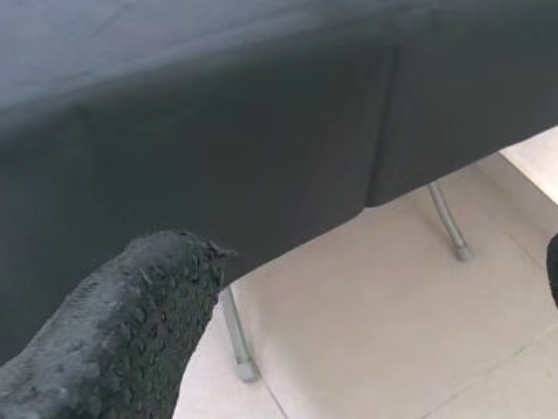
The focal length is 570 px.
**Depth of the surface at (119,86) from the viewer? Use millimetres. Number only.**
186

**camera to the surface at (227,28) distance pls
Use millimetres. Number only.**
208

**Relative to the surface at (388,82), how far back does the surface at (504,376) sit? Use millimetres. Number only.**
596

**How far away does the surface at (171,346) sit from the point where this was shot? Use millimetres. Number only.**
82

**I want the depth gap: how far behind the surface at (162,238) is the surface at (206,93)? Use millimetres. Number only.**
110

**Any idea how far the surface at (162,238) is from the surface at (171,346)? Use millimetres. Number only.**
18

